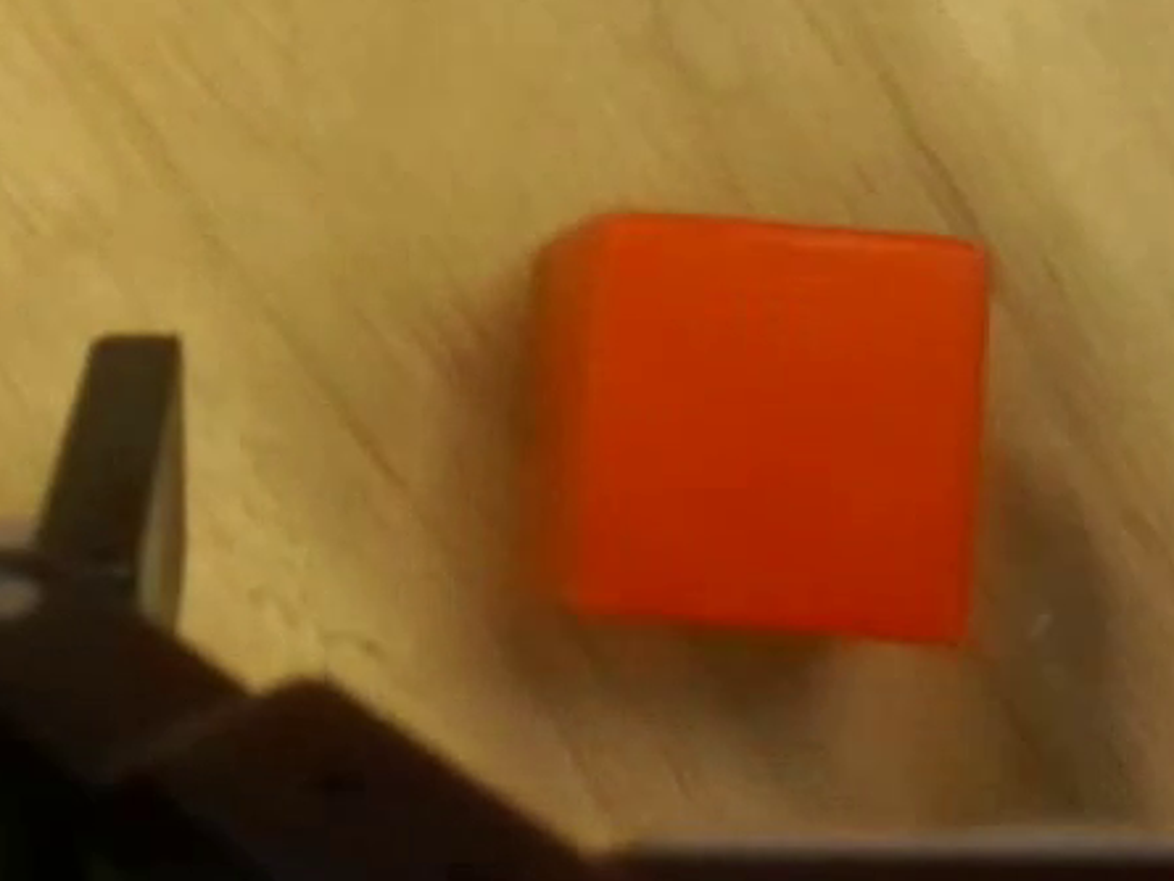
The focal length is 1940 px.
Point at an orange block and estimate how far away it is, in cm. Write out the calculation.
Position in the image: (753, 346)
Endpoints: (741, 626), (769, 226)
Apparent span = sqrt((769 - 741)^2 + (626 - 226)^2) = 401 px
Actual span ≈ 3.1 cm
Depth = focal length * actual span / apparent span = 1940 * 3.1 / 401 = 15.0 cm
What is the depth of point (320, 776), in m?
0.09
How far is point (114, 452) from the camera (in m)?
0.13
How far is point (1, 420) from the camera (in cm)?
17.9
